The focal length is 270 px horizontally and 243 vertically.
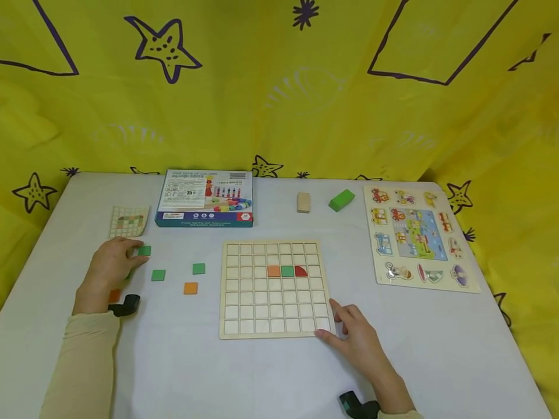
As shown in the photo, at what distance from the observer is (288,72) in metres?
0.463

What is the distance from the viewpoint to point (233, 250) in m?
0.612

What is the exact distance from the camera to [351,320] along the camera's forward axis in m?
0.513

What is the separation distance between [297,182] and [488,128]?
1.395ft

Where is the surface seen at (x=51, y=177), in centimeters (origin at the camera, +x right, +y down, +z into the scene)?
(-55.9, -8.8, 63.8)

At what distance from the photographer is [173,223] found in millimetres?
612

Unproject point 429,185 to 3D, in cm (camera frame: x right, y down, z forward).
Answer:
(40.4, -7.3, 77.3)

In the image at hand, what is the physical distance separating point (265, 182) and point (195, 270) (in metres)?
0.311

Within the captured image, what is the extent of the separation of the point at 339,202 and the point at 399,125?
9.08 inches

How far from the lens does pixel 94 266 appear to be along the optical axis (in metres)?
0.472

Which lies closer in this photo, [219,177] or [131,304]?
[131,304]

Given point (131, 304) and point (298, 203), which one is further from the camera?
point (298, 203)

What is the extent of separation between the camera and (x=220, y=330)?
1.691 ft

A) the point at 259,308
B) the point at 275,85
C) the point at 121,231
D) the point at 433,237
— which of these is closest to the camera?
the point at 275,85

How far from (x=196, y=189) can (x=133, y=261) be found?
0.759ft

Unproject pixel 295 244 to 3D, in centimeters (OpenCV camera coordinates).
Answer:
(3.5, 8.9, 63.7)

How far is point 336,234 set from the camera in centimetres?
66.0

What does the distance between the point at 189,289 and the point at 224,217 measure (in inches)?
7.44

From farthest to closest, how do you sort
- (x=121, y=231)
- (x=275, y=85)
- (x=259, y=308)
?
(x=121, y=231) → (x=259, y=308) → (x=275, y=85)

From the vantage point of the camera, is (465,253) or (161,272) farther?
(465,253)

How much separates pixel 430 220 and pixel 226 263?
50.9 centimetres

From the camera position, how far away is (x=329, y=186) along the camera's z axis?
75.0 cm

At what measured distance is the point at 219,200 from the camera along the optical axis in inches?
25.60
